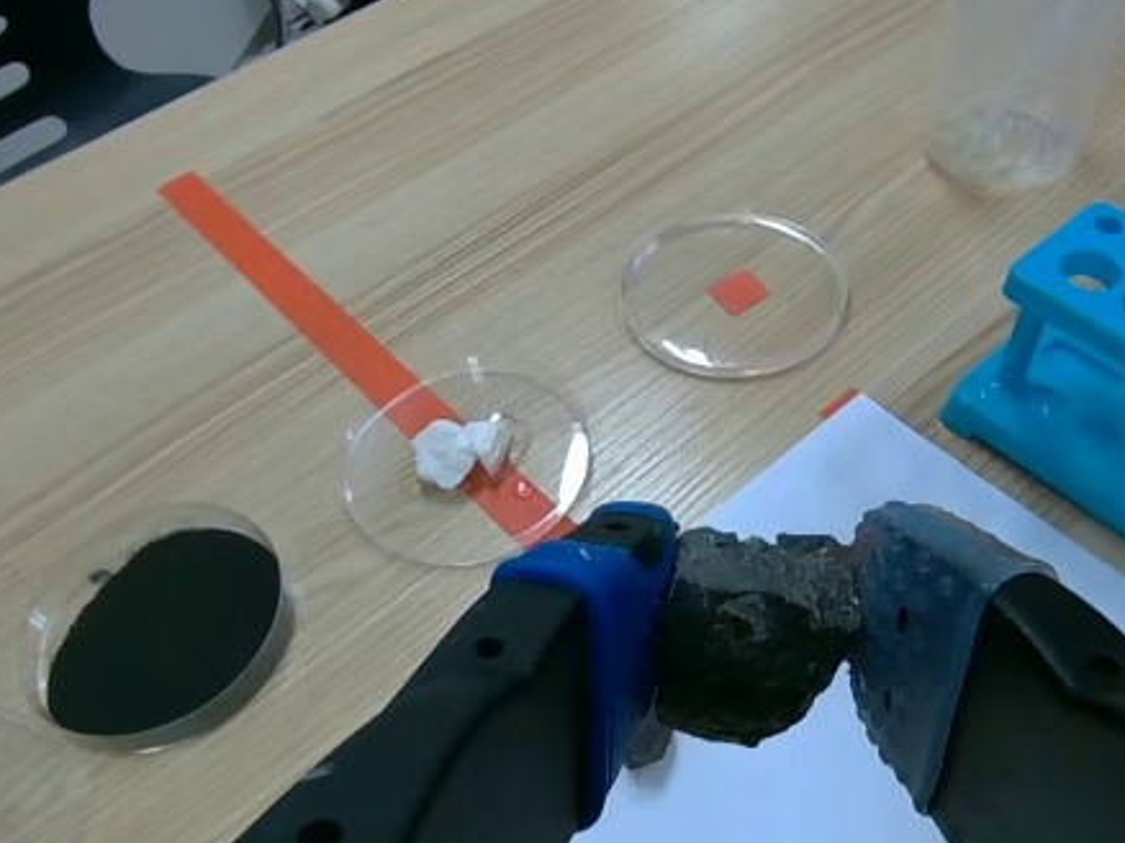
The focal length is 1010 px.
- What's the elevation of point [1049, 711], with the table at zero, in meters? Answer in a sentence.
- It's 0.194 metres up.
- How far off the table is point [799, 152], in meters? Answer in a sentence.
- Its height is 0.000 metres.
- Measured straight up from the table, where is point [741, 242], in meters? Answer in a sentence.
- Its height is 0.000 metres.
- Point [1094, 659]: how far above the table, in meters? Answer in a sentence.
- It's 0.197 metres up.
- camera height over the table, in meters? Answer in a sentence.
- It's 0.280 metres up.
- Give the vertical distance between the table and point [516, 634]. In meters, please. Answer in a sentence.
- Its height is 0.192 metres.
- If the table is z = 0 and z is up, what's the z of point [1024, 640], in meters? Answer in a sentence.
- Its height is 0.197 metres.
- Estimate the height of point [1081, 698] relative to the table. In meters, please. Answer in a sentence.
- It's 0.199 metres up.
